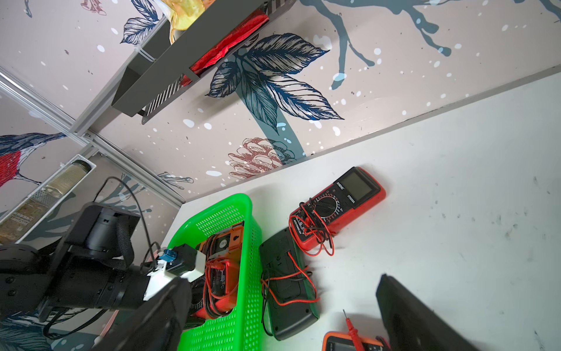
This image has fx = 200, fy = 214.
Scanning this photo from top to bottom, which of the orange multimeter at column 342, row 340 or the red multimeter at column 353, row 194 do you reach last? the orange multimeter
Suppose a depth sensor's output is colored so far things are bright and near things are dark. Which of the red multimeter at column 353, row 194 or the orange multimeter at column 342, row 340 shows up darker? the orange multimeter
